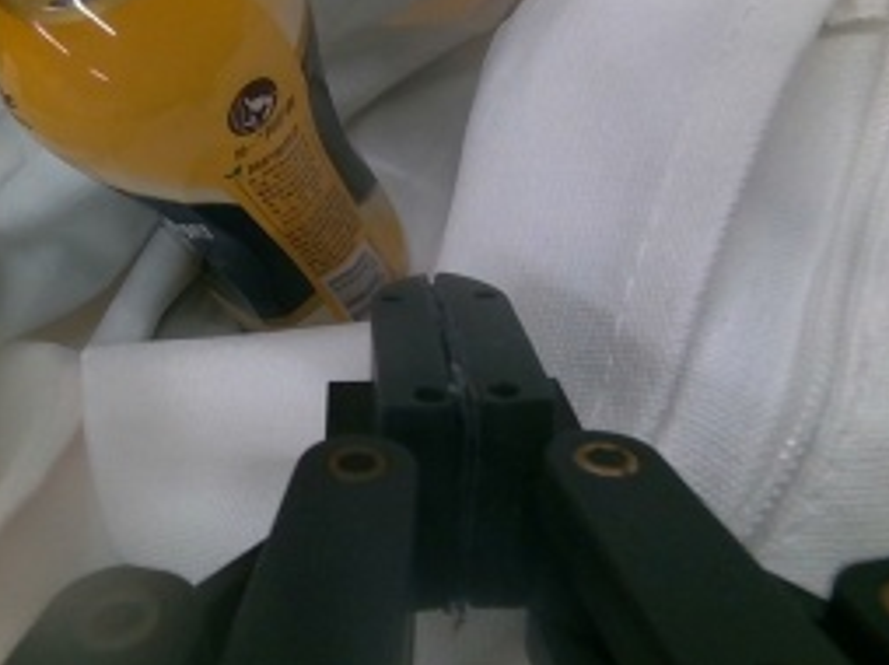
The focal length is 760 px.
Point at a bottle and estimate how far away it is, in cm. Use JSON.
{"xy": [152, 57], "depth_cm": 12.2}
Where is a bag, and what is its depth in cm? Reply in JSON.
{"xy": [876, 302], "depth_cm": 10.8}
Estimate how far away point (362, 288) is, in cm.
21.0
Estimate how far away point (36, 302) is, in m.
0.222
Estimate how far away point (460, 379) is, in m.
0.085
